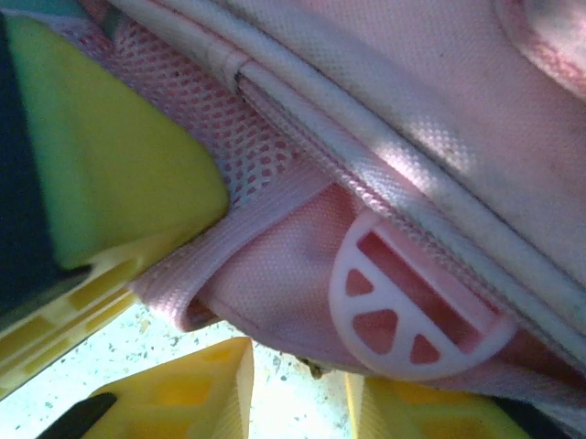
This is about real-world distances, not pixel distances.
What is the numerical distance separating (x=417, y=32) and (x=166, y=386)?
8.1cm

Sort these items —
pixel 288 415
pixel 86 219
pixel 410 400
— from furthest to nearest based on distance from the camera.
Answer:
pixel 288 415
pixel 410 400
pixel 86 219

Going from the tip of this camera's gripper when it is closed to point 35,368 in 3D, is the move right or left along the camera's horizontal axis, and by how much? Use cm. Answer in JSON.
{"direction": "left", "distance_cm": 4.7}

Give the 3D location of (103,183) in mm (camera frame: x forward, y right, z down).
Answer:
(44, -24, -5)

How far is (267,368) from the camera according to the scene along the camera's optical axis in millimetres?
130

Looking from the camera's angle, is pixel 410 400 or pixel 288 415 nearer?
pixel 410 400

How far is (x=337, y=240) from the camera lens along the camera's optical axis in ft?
0.22

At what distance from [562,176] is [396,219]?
2.7cm

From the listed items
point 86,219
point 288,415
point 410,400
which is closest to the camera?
point 86,219

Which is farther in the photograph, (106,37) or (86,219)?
(106,37)

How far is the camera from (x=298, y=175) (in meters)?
0.07

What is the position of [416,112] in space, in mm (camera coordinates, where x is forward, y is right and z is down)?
(56, 19, -18)

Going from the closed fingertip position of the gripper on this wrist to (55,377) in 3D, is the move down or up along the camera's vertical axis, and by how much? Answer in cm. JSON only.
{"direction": "down", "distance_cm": 3.3}

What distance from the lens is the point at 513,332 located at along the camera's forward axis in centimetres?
5.5

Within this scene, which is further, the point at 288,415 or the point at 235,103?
the point at 288,415

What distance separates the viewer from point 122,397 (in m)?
0.06

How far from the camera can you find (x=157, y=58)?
74 mm

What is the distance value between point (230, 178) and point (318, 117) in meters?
0.02

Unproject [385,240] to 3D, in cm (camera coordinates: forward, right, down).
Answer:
(6.0, 1.5, 0.3)

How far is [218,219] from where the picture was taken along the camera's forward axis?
6.5 centimetres

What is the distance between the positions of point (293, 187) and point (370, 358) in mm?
33

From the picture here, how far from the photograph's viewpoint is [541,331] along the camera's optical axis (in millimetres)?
52

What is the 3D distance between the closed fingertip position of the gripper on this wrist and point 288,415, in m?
0.05

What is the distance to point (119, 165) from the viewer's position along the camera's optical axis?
4.8 cm

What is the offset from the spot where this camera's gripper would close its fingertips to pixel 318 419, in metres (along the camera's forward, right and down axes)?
(0.031, 0.007, 0.034)

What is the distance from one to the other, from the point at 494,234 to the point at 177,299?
52 millimetres
